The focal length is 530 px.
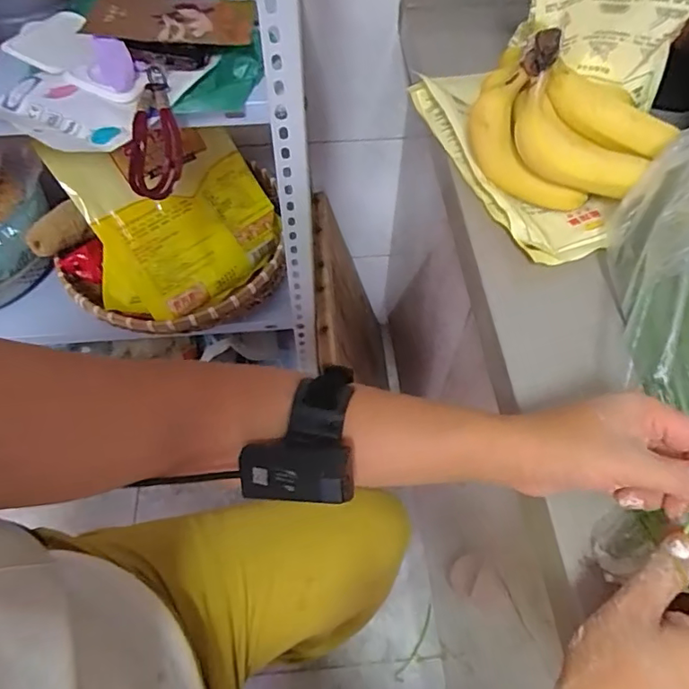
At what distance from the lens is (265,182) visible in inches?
32.97

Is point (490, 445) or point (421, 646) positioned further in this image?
point (421, 646)

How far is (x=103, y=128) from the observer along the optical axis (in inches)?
18.69

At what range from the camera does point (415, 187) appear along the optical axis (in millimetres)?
1006

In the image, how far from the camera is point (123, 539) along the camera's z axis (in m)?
0.550

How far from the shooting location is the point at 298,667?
98.9cm

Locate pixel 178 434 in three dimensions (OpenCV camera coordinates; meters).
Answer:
(-0.106, 0.058, 0.342)

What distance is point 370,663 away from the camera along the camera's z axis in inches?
38.99

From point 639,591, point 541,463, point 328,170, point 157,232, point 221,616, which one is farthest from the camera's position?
point 328,170

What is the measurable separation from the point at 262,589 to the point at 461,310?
40.9cm

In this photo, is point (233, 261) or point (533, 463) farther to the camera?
point (233, 261)

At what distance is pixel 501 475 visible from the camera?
0.343 metres

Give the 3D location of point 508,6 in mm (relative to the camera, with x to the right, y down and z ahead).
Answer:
(225, -465, 732)

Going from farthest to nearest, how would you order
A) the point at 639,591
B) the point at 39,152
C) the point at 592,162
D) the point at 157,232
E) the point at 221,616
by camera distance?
the point at 157,232
the point at 39,152
the point at 221,616
the point at 592,162
the point at 639,591

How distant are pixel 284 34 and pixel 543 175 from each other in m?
0.264

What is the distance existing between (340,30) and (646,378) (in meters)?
0.639

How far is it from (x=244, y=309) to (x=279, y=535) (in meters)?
0.332

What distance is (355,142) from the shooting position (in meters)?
0.920

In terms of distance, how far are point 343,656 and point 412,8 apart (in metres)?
1.092

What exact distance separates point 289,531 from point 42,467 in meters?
0.309

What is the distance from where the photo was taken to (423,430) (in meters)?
0.350

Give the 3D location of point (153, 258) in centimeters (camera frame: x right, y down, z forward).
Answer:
(-25.3, -11.4, 70.6)

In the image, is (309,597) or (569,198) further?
(309,597)
